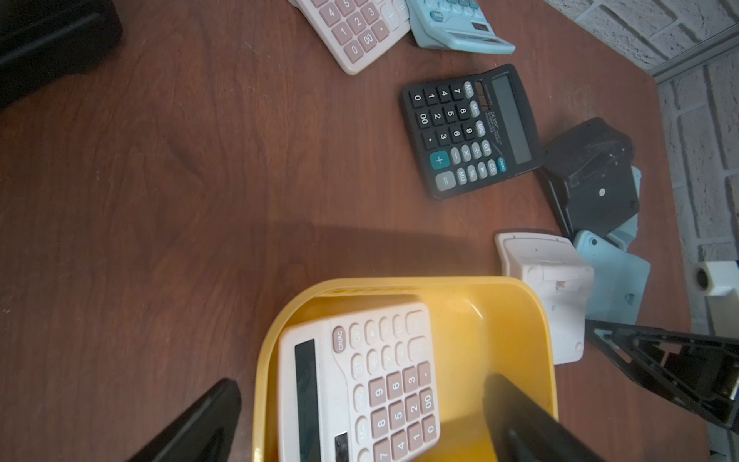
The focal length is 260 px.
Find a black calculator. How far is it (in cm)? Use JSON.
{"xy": [468, 116], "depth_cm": 28.4}
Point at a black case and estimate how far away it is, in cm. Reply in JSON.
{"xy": [57, 35], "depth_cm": 14.3}
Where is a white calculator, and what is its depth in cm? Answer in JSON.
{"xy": [358, 411], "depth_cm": 18.3}
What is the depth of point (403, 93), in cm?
27.0
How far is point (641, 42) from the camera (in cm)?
52.3
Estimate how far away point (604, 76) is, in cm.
47.3
